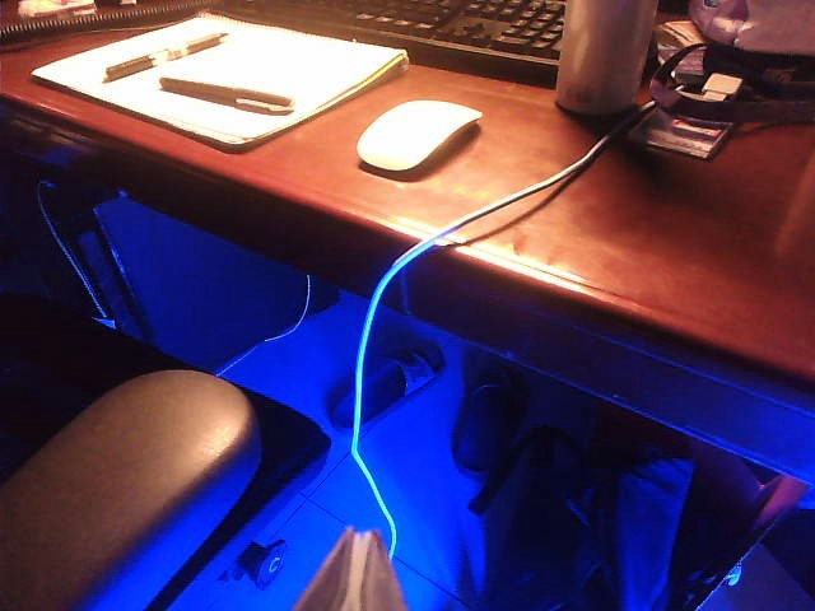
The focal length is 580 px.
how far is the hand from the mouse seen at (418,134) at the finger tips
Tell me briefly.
Approximately 360 mm.
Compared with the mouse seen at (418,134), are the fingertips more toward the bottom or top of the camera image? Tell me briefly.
The fingertips are nearer the bottom of the camera image than the mouse seen at (418,134).
